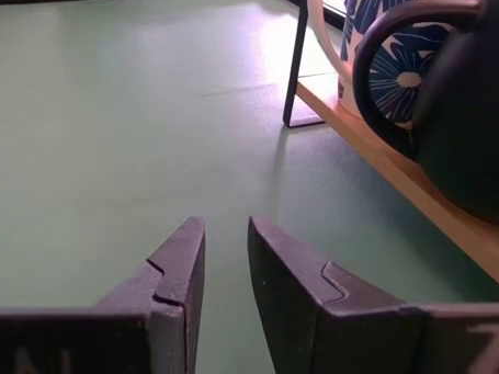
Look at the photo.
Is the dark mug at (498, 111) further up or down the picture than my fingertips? up
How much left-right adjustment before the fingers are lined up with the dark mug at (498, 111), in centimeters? right by 11.0 centimeters
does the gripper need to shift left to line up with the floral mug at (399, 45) no
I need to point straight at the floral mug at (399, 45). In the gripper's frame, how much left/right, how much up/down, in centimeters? right by 10.4 centimeters, up by 5.6 centimeters
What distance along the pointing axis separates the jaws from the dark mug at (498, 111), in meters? 0.048 meters
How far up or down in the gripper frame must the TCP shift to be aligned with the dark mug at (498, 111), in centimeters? up by 3.1 centimeters
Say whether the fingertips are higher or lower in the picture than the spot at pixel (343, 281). higher
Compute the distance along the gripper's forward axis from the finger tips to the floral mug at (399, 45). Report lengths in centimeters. 12.3 centimeters
